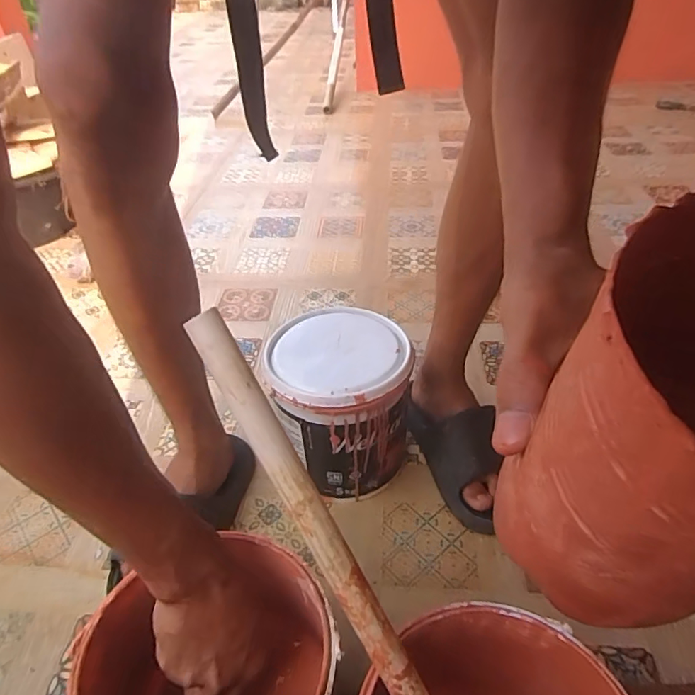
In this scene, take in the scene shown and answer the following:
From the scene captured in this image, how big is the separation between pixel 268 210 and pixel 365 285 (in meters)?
0.44

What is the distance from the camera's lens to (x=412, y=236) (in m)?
1.20

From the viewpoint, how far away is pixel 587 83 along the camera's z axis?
292 millimetres

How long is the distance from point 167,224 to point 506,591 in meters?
0.52

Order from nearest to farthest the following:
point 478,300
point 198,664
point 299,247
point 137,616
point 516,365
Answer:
point 516,365
point 198,664
point 137,616
point 478,300
point 299,247

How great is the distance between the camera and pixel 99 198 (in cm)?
38.8

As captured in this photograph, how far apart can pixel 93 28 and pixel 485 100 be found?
29.4 cm

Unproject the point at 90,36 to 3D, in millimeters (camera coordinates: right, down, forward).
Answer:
(-168, -202, 342)

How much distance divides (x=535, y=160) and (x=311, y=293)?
0.76 m

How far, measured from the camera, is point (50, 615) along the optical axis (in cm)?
54.5

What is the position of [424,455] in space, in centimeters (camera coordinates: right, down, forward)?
(10.7, 15.3, 69.9)

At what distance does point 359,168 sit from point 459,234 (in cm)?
115.2

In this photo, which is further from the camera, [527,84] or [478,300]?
[478,300]

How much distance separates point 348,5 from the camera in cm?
230.9

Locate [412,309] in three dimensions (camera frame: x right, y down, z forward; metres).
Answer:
(0.124, -0.069, 0.961)

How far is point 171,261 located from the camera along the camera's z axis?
0.47 metres

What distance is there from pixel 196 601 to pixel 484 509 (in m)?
0.36

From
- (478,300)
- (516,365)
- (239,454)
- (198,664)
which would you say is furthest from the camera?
(239,454)

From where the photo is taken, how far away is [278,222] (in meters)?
1.29

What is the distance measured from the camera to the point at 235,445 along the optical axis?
68.3cm

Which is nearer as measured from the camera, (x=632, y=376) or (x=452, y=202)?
(x=632, y=376)

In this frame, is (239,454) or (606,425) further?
(239,454)

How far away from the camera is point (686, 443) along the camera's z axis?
9.0 cm
